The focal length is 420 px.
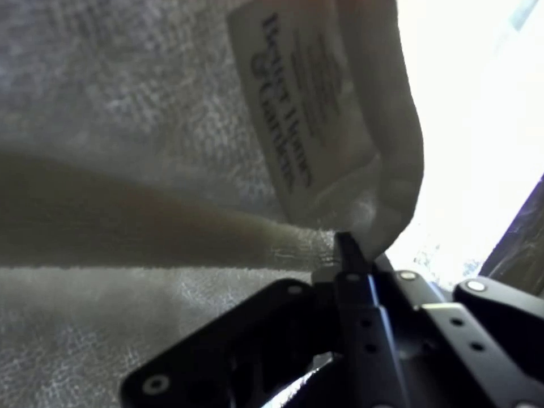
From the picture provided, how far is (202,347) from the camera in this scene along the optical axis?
95 millimetres

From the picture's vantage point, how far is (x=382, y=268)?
0.14 metres

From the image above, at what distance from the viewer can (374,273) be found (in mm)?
135

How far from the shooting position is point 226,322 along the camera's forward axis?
0.10 meters

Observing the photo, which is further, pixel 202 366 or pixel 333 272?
pixel 333 272

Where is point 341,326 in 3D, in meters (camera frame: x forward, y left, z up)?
(0.096, -0.016, -0.028)

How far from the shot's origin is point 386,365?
0.08 metres

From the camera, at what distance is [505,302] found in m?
0.11

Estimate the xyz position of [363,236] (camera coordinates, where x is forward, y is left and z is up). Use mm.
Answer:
(156, -35, -12)

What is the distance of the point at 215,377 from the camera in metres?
0.09

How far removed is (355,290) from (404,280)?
1.7 cm

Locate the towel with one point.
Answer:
[145,114]

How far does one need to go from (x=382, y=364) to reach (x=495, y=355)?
0.080 feet

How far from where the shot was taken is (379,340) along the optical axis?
90 millimetres

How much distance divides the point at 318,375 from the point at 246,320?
0.02 m
